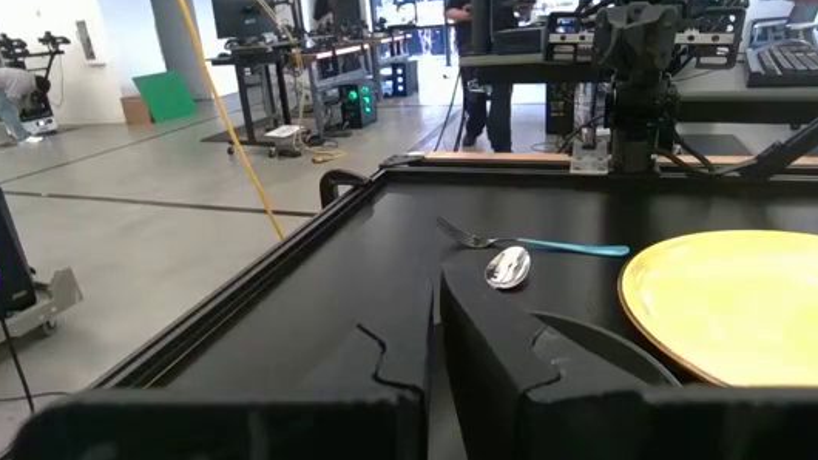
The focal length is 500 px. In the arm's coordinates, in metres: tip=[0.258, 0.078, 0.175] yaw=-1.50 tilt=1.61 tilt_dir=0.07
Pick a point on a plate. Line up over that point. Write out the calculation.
Plate: at (752, 303)
Spot straight below the gripper: below the image
Error right in the image ≈ 0.258 m
Error up in the image ≈ 0.252 m
Image right, in the arm's axes = (cos(yaw), sin(yaw)) = (cos(-1.50), sin(-1.50)) = (0.071, -0.997)
Image up, in the arm's axes = (-sin(yaw), cos(yaw)) = (0.997, 0.071)
Move = error right * image right + error up * image up = 0.258 * (0.071, -0.997) + 0.252 * (0.997, 0.071) = (0.270, -0.239) m
New position = tip + move = (0.258, 0.078) + (0.270, -0.239) = (0.528, -0.161) m
Distance to move = sqrt(0.270^2 + (-0.239)^2) = 0.361 m
Lined up to begin with (within 0.02 m)? 0.361 >= 0.02, so no
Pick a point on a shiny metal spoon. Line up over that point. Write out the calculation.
Shiny metal spoon: at (505, 273)
Spot straight below the gripper: below the image
Error right in the image ≈ 0.080 m
Error up in the image ≈ 0.330 m
Image right, in the arm's axes = (cos(yaw), sin(yaw)) = (cos(-1.50), sin(-1.50)) = (0.071, -0.997)
Image up, in the arm's axes = (-sin(yaw), cos(yaw)) = (0.997, 0.071)
Move = error right * image right + error up * image up = 0.080 * (0.071, -0.997) + 0.330 * (0.997, 0.071) = (0.335, -0.056) m
New position = tip + move = (0.258, 0.078) + (0.335, -0.056) = (0.593, 0.022) m
Distance to move = sqrt(0.335^2 + (-0.056)^2) = 0.340 m
Lined up to begin with (within 0.02 m)? 0.340 >= 0.02, so no
